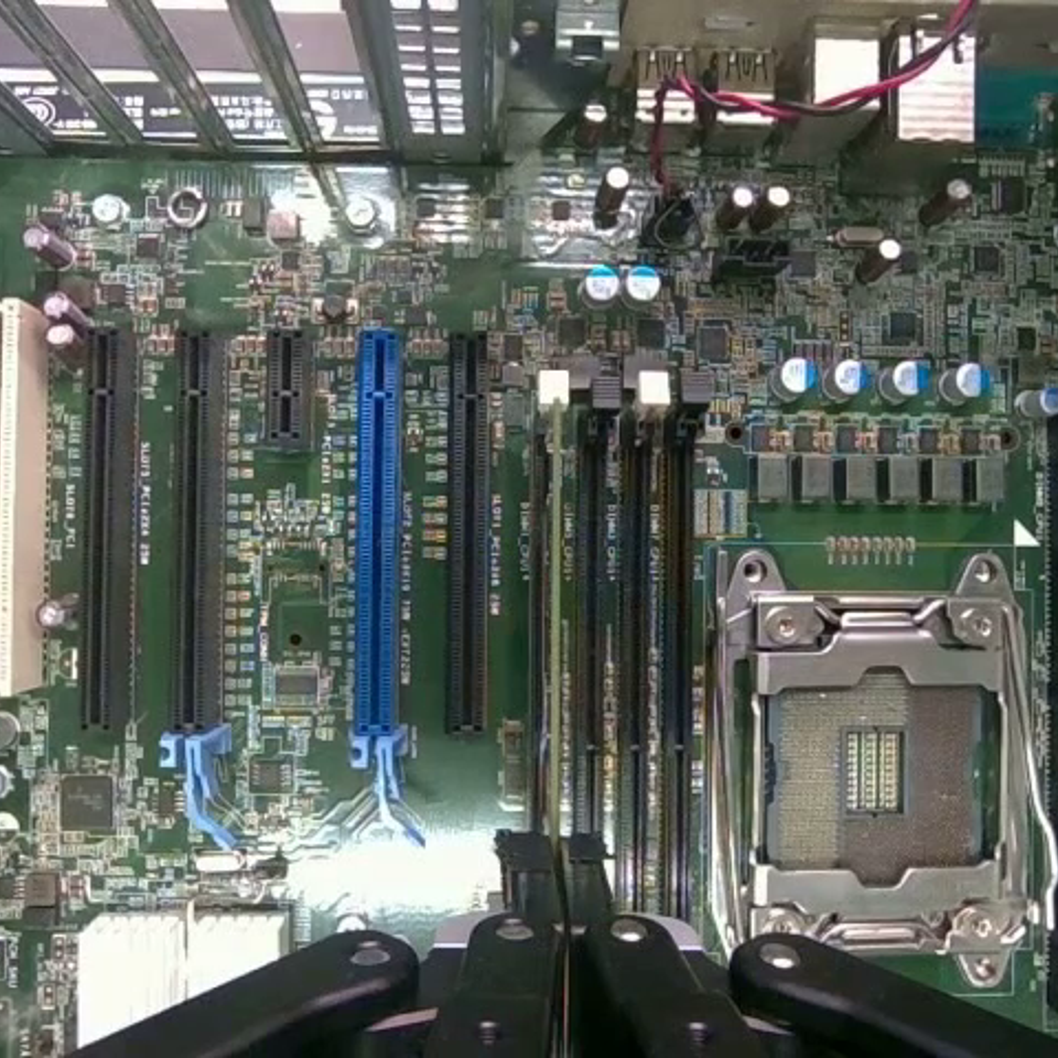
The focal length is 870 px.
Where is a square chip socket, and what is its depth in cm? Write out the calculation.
Pixel: (878, 761)
Edges: (880, 951), (887, 594)
Apparent size = √((887 - 880)² + (951 - 594)²) = 357 px
Actual size ≈ 8.4 cm
Depth = focal length · actual size / apparent size = 870 · 8.4 / 357 = 20.5 cm
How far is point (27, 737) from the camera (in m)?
0.199
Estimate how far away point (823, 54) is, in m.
0.180
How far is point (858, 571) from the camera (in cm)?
20.7
